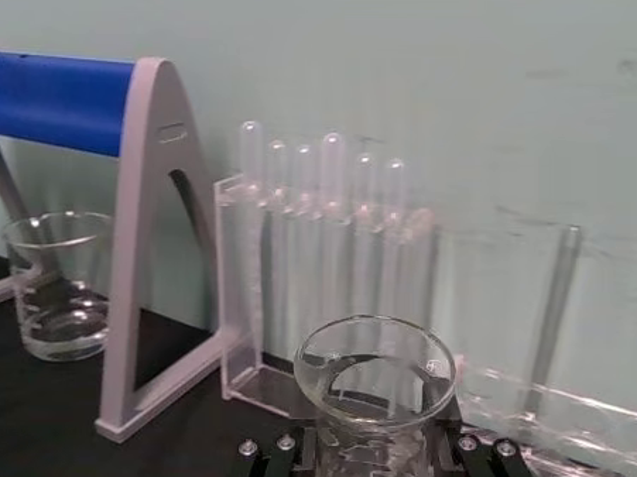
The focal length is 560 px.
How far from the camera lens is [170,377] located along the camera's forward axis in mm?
473

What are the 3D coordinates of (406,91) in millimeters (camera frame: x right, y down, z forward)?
(61, -103, 383)

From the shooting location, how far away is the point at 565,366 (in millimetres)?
386

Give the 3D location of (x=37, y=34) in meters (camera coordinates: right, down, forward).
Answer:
(-0.283, -0.206, 0.567)

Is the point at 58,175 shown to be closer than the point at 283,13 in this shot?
No

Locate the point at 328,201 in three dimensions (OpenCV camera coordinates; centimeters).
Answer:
(0.7, -2.6, 38.1)

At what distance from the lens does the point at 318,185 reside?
384 mm

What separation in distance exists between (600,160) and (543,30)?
0.285 feet

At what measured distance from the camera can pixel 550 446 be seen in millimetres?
394

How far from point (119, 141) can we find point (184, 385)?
8.06 inches

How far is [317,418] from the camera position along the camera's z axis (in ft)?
0.48

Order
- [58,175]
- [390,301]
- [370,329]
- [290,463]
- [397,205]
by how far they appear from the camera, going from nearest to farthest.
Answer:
[290,463]
[370,329]
[397,205]
[390,301]
[58,175]

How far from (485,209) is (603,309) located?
10.2 centimetres

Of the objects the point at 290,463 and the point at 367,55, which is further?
the point at 367,55

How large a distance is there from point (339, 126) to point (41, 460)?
32.2 cm

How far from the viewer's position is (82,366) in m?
0.51

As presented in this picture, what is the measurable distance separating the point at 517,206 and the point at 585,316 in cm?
8.8

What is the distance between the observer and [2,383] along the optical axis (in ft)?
1.59

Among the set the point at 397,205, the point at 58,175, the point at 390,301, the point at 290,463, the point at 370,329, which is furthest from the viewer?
the point at 58,175

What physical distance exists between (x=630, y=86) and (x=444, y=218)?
0.15 m

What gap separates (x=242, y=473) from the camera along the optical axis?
0.13 m

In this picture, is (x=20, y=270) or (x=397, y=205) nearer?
(x=397, y=205)

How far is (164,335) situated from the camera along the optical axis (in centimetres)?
56.1
